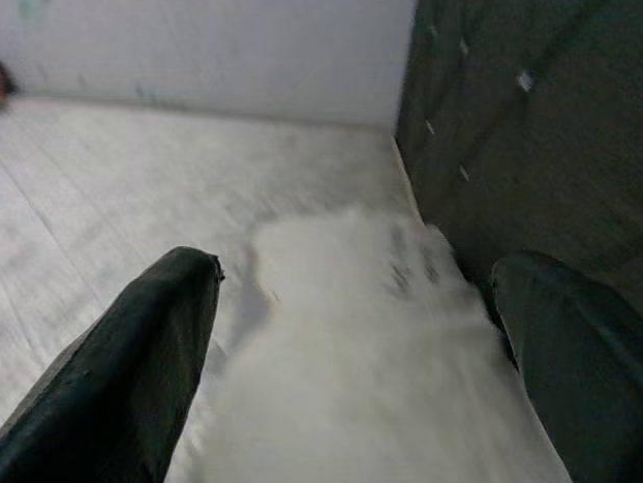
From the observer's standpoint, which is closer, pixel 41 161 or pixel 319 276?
pixel 319 276

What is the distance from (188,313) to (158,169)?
1023mm

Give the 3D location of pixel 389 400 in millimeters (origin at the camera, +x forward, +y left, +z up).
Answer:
(331, -53, -126)

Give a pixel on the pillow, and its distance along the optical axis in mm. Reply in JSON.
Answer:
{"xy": [366, 365], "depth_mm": 357}

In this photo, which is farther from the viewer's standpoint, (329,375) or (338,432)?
(329,375)

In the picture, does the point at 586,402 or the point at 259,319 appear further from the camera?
the point at 259,319

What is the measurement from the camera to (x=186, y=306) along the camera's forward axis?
0.265 feet

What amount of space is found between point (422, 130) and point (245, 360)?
75.5 cm

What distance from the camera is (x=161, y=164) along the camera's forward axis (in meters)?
1.04

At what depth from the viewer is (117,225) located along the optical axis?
804 mm

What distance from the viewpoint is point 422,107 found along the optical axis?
3.278 ft

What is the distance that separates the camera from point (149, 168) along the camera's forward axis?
3.343 ft

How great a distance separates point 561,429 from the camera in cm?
7.8

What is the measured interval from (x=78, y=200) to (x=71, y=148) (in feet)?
0.97

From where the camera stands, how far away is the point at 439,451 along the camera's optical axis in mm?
304

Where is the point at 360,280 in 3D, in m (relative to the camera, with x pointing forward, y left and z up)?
(0.451, -0.042, -0.042)

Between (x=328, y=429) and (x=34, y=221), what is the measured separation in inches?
29.44

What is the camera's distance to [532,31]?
48.9 centimetres
